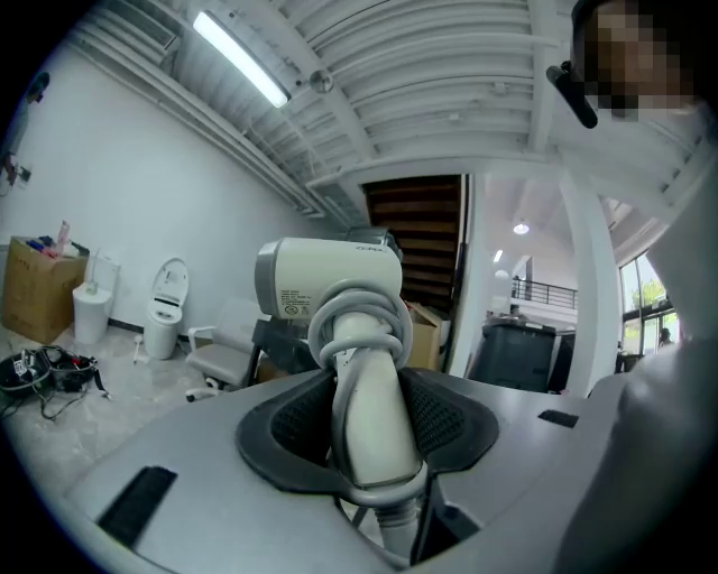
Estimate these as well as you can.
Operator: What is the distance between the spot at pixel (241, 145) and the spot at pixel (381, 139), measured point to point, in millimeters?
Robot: 1660
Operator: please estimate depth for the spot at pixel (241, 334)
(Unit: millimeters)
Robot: 1260
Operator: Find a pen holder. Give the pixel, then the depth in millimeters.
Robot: not in frame
